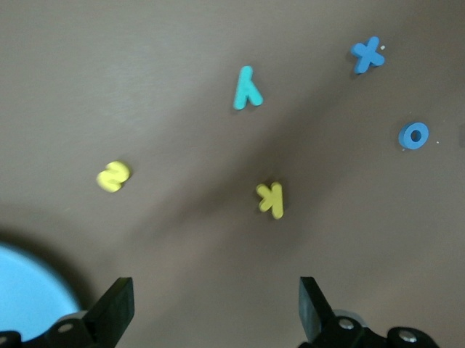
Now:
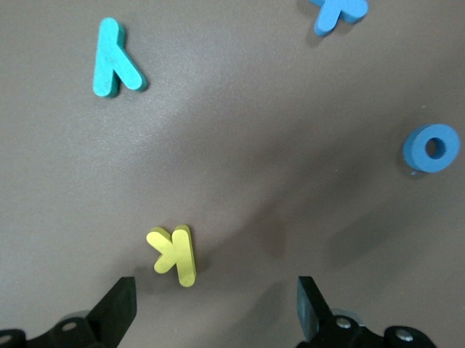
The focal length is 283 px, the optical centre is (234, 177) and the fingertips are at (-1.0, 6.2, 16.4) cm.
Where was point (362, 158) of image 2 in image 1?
[376, 142]
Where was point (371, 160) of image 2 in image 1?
[381, 143]
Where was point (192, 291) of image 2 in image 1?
[278, 223]
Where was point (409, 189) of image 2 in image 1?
[400, 159]
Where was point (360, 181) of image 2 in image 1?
[374, 155]
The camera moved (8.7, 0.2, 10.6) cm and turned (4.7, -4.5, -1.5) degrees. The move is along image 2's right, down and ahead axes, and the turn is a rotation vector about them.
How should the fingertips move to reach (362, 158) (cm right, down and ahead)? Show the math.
In image 1: (376, 142)
Lens distortion: small
Corrected for the turn = (376, 142) rotated by (-4.7, 4.5, 1.5) degrees = (405, 169)
Parallax in x = 405 - 362 = 43 px
Pixels from centre = 405 - 234 = 171 px
Depth = (focal length · move right - pixels from centre · move ahead) / parallax = (283 · 8.7 - 171 · 10.6) / 43 = (2462.1 - 1812.6) / 43 = 649.5 / 43 = 15.1 cm
Right of the camera = (x - centre x) · depth / focal length = (362 - 234) · 15.1 / 283 = 6.8 cm
Down from the camera = (y - centre y) · depth / focal length = (158 - 177) · 15.1 / 283 = -1.0 cm
Offset = (right, down, depth) - fingertips = (6.8, -1.0, 15.1) - (-1.0, 6.2, 16.4) = (7.8, -7.2, -1.3) cm
Between the fingers? no
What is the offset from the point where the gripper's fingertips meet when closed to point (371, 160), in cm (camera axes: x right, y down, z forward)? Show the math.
In image 1: (381, 143)
Lens distortion: small
Corrected for the turn = (381, 143) rotated by (-4.7, 4.5, 1.5) degrees = (410, 170)
Parallax in x = 410 - 371 = 39 px
Pixels from centre = 410 - 234 = 176 px
Depth = (focal length · move right - pixels from centre · move ahead) / parallax = (283 · 8.7 - 176 · 10.6) / 39 = (2462.1 - 1865.6) / 39 = 596.5 / 39 = 15.3 cm
Right of the camera = (x - centre x) · depth / focal length = (371 - 234) · 15.3 / 283 = 7.4 cm
Down from the camera = (y - centre y) · depth / focal length = (160 - 177) · 15.3 / 283 = -0.9 cm
Offset = (right, down, depth) - fingertips = (7.4, -0.9, 15.3) - (-1.0, 6.2, 16.4) = (8.4, -7.1, -1.1) cm
Between the fingers? no
